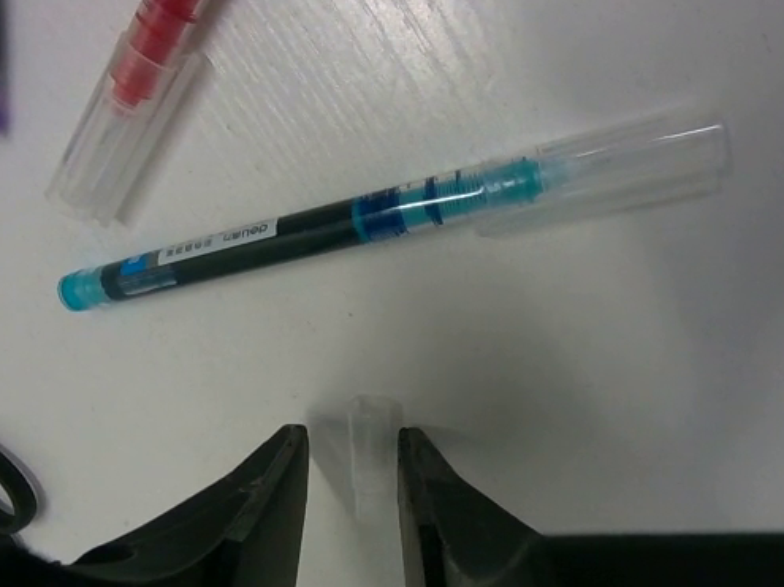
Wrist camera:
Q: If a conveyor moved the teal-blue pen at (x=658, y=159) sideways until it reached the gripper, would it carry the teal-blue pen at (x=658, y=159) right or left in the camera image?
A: Left.
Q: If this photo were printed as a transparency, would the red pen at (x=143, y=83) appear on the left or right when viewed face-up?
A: Left.
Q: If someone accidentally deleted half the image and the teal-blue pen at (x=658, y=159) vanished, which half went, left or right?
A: Right.
